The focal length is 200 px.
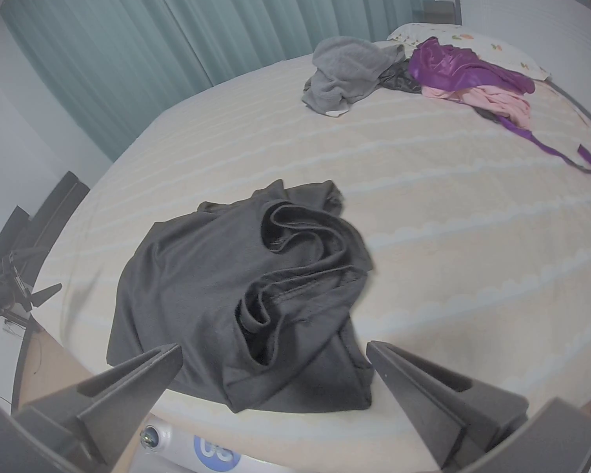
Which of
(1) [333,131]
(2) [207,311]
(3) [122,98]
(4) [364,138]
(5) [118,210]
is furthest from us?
(3) [122,98]

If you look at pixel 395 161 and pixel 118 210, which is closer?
pixel 395 161

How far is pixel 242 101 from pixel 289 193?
0.55 meters

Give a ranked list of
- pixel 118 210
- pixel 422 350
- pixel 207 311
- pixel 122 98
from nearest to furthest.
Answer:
pixel 422 350, pixel 207 311, pixel 118 210, pixel 122 98

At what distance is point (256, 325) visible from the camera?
0.472 ft

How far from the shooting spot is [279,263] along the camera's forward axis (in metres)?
0.19

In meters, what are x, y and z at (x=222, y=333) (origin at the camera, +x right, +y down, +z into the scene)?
(-0.058, 0.079, 0.148)

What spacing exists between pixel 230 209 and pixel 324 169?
13.5 centimetres

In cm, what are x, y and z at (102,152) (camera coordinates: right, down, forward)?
(-215.6, -100.1, 160.7)

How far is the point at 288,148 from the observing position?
0.32 meters

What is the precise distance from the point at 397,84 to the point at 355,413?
0.56 meters

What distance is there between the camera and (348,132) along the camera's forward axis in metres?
0.31

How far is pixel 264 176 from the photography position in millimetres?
296

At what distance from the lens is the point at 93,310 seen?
0.749 feet

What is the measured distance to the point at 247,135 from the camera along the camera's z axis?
1.315 feet

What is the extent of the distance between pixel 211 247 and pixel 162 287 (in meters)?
0.07

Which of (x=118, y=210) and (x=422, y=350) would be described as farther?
(x=118, y=210)

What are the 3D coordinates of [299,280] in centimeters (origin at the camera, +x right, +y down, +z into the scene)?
(0.4, 3.7, 17.3)

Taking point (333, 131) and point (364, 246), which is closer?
point (364, 246)

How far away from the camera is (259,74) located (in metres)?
0.83

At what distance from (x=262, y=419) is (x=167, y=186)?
43.9cm

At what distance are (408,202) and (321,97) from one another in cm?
26.1

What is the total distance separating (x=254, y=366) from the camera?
0.445 ft
